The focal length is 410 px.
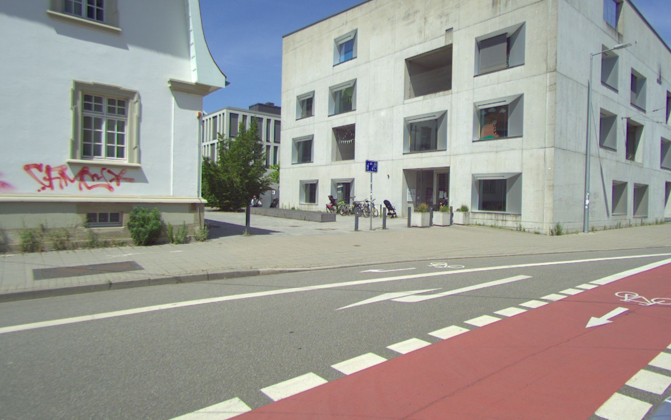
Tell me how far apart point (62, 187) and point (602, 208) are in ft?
77.0

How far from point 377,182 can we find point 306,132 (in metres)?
9.35

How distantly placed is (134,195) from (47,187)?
5.94 ft

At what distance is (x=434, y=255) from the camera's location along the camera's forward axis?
11.0m

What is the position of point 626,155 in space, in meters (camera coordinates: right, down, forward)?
(19.73, -3.56, 26.70)

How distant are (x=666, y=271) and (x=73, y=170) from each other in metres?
13.8

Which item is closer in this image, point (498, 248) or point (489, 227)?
point (498, 248)

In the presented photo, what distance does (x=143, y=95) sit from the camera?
10811mm

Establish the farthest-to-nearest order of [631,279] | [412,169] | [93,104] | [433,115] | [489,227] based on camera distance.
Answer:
1. [412,169]
2. [433,115]
3. [489,227]
4. [93,104]
5. [631,279]

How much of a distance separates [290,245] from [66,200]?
5444 millimetres

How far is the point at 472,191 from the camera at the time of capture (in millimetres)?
20901

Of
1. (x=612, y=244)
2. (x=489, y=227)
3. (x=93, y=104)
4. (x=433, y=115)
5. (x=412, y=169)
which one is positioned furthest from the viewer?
(x=412, y=169)

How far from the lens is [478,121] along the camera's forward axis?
68.5 feet

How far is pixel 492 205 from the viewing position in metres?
22.0

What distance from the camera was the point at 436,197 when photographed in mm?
24896

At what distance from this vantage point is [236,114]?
58311 millimetres

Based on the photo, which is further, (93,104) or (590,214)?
(590,214)

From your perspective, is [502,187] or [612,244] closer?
[612,244]

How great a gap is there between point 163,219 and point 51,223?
2.45 metres

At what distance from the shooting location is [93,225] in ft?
33.9

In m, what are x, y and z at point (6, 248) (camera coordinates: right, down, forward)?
(-7.10, 0.79, 9.11)

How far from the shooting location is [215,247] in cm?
1067

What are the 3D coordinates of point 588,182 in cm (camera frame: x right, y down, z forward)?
(1259, -133, 1973)
